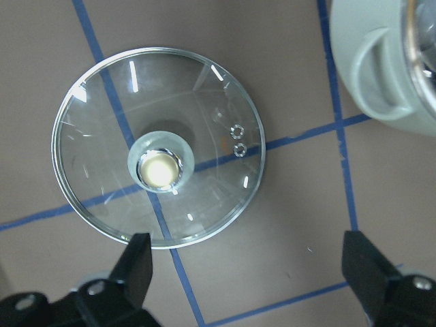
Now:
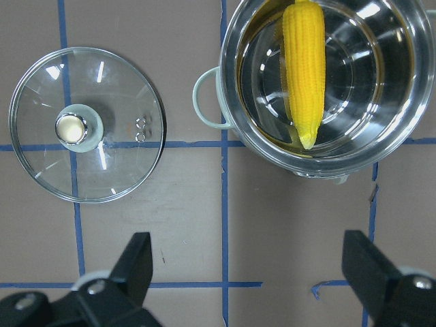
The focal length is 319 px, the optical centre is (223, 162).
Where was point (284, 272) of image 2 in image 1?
[425, 246]
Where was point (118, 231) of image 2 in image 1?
[230, 263]
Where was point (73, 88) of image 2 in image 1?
[127, 110]
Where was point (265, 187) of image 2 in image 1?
[394, 162]
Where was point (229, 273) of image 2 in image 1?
hidden
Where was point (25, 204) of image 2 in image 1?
[110, 267]
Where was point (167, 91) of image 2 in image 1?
[254, 78]
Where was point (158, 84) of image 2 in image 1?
[240, 72]
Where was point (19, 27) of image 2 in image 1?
[25, 45]
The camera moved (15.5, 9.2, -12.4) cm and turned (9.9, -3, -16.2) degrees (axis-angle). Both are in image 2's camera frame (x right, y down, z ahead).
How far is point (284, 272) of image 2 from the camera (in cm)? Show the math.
In image 1: (425, 246)
Lens distortion: small
Without the rotation = (425, 246) rotated by (-9.9, 3, 16.2) degrees = (423, 376)
Disparity in x = 423 − 284 = 139 px
Pixels from centre = 423 − 223 = 200 px
Depth = (focal length × move right − pixels from centre × move ahead) ÷ disparity = (319 × 15.5 − 200 × (-12.4)) ÷ 139 = (4944.5 − (-2480)) ÷ 139 = 7424.5 ÷ 139 = 53.4 cm
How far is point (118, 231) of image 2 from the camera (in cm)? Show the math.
In image 1: (230, 263)
Lens distortion: small
Without the rotation = (230, 263) rotated by (-9.9, 3, 16.2) degrees = (209, 327)
Disparity in y = 327 − 231 = 96 px
Pixels from centre = 327 − 162 = 165 px
Depth = (focal length × move down − pixels from centre × move ahead) ÷ disparity = (319 × 9.2 − 165 × (-12.4)) ÷ 96 = (2934.8 − (-2046)) ÷ 96 = 4980.8 ÷ 96 = 51.9 cm
